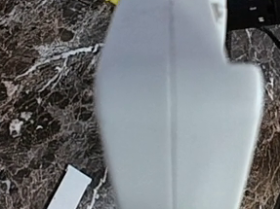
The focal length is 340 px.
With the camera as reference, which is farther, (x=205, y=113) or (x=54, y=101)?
(x=54, y=101)

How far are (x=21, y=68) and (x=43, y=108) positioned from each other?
0.04m

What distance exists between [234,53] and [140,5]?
1.543 ft

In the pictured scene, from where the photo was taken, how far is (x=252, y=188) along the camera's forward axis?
17.29 inches

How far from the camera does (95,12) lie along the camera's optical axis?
1.205 ft

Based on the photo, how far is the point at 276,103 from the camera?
1.718 feet

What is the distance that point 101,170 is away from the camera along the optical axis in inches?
12.79

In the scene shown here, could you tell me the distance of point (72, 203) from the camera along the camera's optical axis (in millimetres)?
296

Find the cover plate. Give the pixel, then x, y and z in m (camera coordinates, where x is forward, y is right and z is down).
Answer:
(66,198), at (0.294, -0.067, 0.087)

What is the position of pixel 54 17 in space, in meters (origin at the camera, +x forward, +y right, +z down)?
(0.335, -0.091, -0.090)

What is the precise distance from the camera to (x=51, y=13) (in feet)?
1.10

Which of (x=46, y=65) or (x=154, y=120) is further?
(x=46, y=65)

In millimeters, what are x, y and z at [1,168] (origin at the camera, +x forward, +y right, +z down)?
(271, -119, 58)

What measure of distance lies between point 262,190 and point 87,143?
27.0 centimetres

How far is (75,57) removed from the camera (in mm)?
340

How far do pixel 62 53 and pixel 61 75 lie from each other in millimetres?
23

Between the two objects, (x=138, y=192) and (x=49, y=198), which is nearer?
(x=138, y=192)

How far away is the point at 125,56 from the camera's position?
0.04 meters
